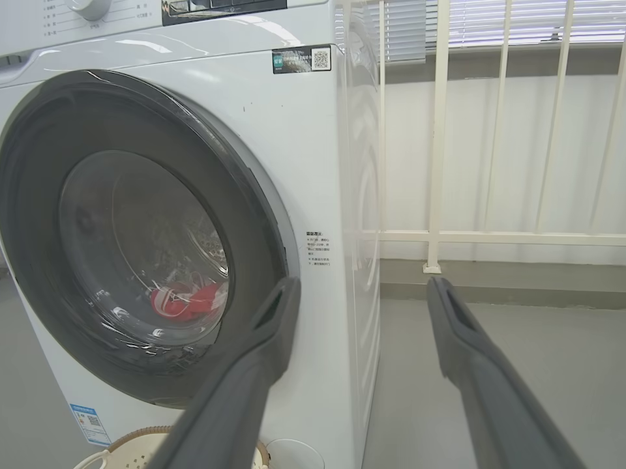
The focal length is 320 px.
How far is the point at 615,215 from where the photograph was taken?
1186mm

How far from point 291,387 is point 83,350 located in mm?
366

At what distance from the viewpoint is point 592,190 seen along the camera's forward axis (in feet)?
3.84

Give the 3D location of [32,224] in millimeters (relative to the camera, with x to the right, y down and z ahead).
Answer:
(-437, -15, 544)

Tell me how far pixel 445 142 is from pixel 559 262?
0.77m

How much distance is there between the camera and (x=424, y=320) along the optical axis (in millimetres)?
1104

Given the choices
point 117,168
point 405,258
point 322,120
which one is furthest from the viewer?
point 405,258

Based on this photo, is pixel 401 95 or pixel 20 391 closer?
pixel 20 391

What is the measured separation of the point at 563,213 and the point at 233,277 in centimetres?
141.0

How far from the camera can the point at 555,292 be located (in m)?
1.10

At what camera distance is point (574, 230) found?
4.017 feet

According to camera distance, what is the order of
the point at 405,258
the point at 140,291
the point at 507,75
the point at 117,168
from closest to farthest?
1. the point at 117,168
2. the point at 140,291
3. the point at 507,75
4. the point at 405,258

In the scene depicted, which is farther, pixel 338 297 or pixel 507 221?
pixel 507 221

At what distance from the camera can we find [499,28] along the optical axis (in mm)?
1115

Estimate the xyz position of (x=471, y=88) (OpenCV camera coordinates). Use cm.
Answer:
(63.3, -59.0, 124.2)

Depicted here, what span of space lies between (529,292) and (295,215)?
114.0cm

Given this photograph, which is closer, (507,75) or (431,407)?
(431,407)

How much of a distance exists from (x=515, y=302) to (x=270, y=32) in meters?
1.26

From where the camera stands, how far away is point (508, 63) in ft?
3.86

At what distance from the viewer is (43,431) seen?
2.681ft

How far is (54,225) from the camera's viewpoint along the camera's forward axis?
553 millimetres

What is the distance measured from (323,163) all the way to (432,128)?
3.519ft

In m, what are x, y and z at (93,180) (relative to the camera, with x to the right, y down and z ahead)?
(-0.340, -0.083, 0.542)
